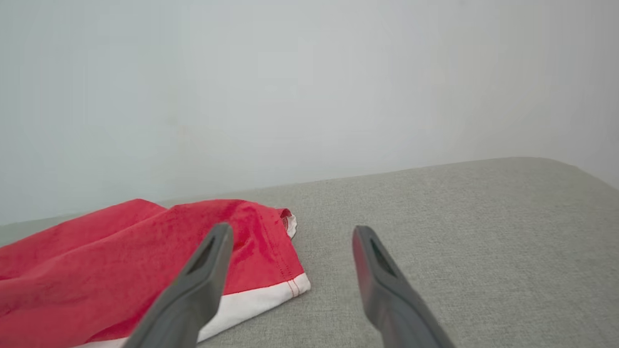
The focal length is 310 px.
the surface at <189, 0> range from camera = 20 inches
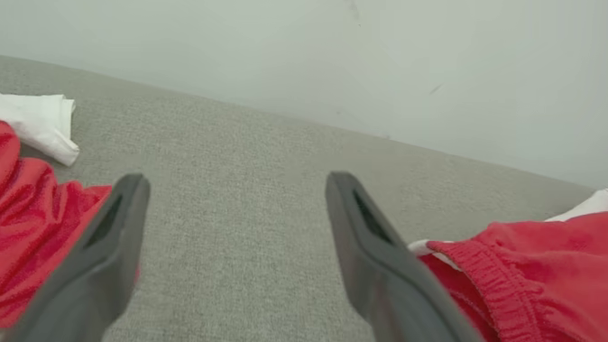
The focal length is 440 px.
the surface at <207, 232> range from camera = 10 inches
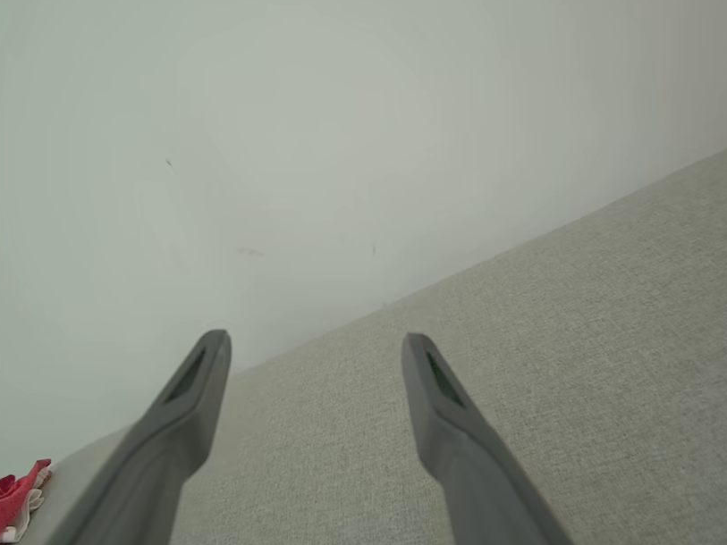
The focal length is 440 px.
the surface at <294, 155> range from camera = 22 inches
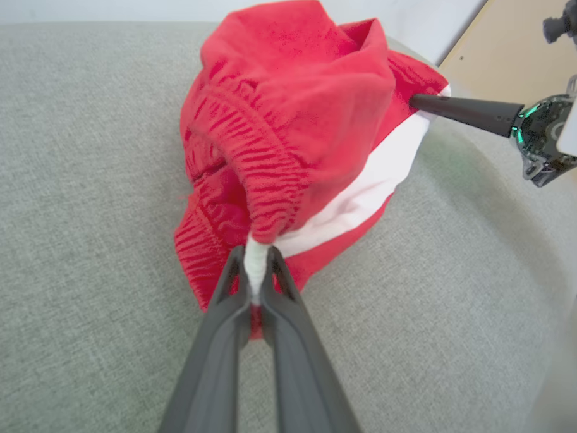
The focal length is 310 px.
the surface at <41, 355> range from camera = 4 inches
